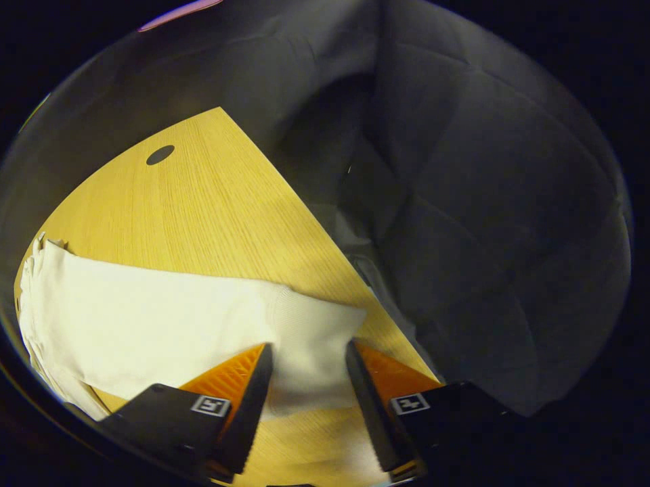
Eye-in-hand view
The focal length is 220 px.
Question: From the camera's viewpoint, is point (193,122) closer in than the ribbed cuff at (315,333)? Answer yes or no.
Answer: No.

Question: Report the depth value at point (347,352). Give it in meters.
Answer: Approximately 0.125m.

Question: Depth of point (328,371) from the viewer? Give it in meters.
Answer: Approximately 0.119m.

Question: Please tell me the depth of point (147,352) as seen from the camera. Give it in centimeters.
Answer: Approximately 11.4cm.

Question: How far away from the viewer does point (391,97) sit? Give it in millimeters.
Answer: Approximately 345mm.

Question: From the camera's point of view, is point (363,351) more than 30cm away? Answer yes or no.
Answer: No.

